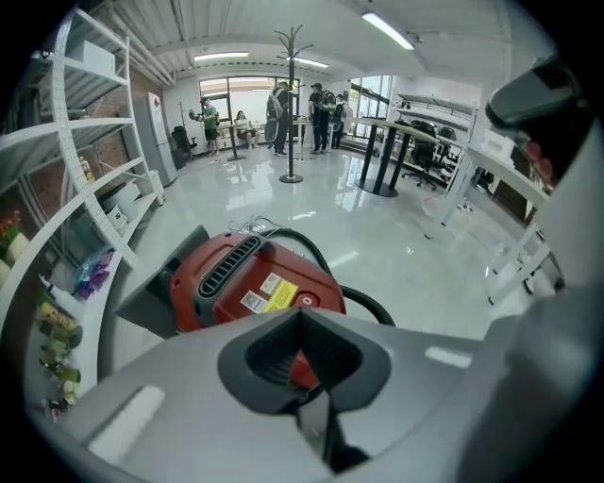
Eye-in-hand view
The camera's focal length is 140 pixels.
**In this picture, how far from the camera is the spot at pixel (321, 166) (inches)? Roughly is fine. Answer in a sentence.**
The camera is separated from the spot at pixel (321, 166) by 86 in.

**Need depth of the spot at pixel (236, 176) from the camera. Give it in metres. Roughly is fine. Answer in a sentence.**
In camera coordinates, the spot at pixel (236, 176) has a depth of 1.81 m.

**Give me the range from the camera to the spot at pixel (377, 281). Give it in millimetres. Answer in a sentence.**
The estimated depth of the spot at pixel (377, 281) from the camera is 656 mm.

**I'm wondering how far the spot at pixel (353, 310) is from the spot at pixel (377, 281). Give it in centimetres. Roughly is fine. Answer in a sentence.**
The 3D distance between the spot at pixel (377, 281) and the spot at pixel (353, 310) comes to 22 cm.

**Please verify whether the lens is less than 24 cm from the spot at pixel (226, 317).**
Yes.

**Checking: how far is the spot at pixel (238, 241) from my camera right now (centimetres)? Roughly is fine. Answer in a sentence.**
The spot at pixel (238, 241) lies at roughly 24 cm from the camera.

